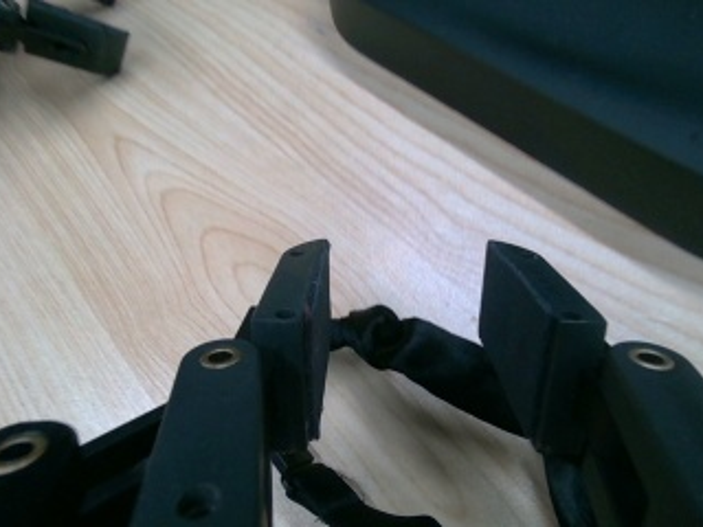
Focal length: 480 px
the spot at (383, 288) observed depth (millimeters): 152
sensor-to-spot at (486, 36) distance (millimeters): 209
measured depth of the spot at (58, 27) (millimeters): 212
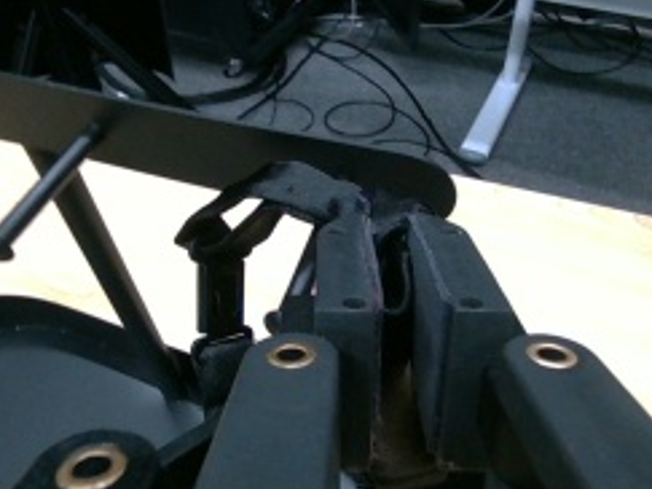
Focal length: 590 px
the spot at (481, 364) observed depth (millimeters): 78
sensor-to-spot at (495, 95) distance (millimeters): 1515
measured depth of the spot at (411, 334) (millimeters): 94
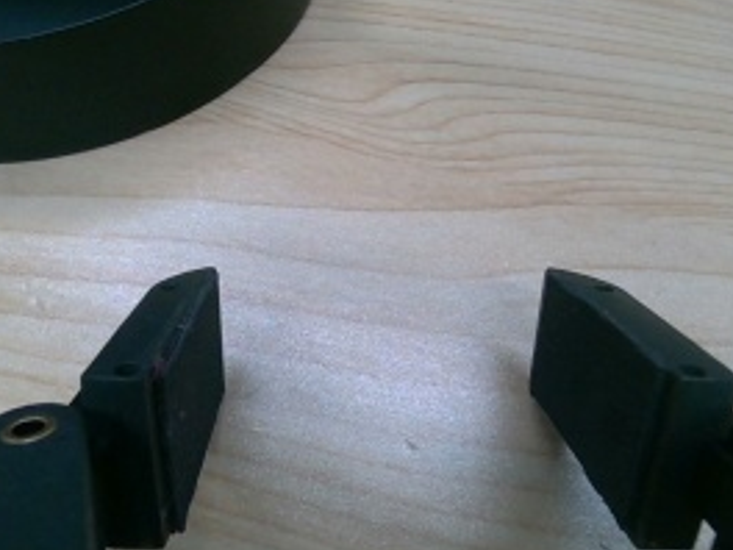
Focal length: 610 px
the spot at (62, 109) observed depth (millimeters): 119
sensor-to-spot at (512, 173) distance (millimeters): 134
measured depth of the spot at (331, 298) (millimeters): 116
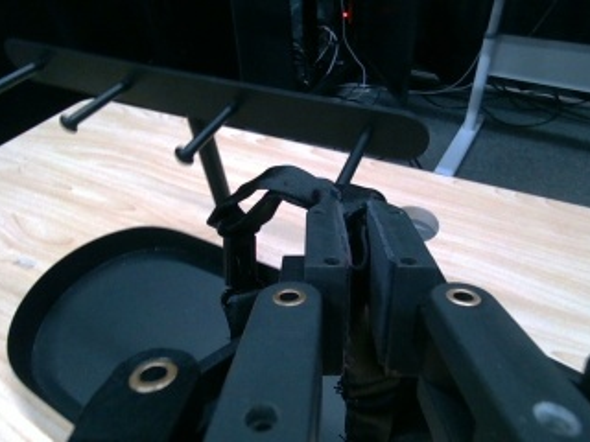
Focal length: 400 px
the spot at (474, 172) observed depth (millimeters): 1406
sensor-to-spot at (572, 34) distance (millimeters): 1279
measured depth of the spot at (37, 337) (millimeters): 326
